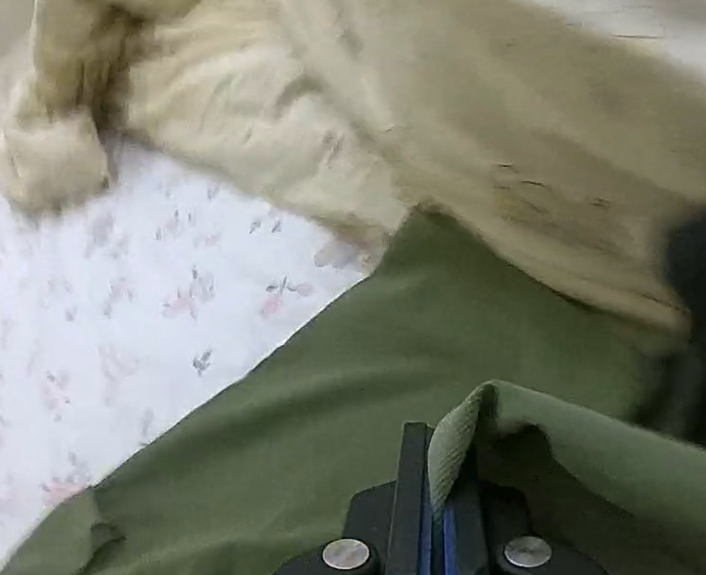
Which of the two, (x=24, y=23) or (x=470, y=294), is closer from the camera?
(x=470, y=294)

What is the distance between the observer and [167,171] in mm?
625

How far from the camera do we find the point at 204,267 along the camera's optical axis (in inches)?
19.42

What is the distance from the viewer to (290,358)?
1.266 ft

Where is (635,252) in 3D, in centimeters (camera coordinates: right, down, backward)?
(13.1, -1.7, -24.7)

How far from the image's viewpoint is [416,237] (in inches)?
14.67

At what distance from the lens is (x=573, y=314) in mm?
306

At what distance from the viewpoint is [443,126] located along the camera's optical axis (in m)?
0.281

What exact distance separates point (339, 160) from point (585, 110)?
24.4cm

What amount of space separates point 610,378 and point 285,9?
0.385 metres

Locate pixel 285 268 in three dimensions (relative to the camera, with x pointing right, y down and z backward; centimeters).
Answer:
(-5.3, -1.5, -45.0)

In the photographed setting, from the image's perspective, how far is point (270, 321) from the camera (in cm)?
42.5

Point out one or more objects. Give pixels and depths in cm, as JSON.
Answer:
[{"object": "pants", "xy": [368, 419], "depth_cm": 33.3}, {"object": "sheet", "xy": [86, 316], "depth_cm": 52.9}]

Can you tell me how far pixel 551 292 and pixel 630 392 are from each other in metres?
0.078

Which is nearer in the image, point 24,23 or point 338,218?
point 338,218

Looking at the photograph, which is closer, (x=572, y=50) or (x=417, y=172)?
(x=572, y=50)

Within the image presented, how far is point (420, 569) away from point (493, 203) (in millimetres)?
241

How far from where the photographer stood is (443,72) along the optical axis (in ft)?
0.838
